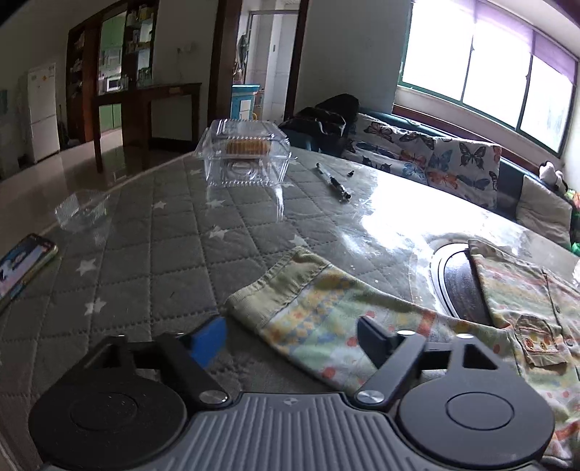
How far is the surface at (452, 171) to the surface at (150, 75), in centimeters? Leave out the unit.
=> 300.7
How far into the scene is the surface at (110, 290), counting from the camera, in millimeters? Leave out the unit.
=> 193
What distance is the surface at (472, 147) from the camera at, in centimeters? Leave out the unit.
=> 147.2
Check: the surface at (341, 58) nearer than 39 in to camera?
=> no
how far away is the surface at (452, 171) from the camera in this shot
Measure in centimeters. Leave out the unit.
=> 156.2
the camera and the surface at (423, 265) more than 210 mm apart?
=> yes
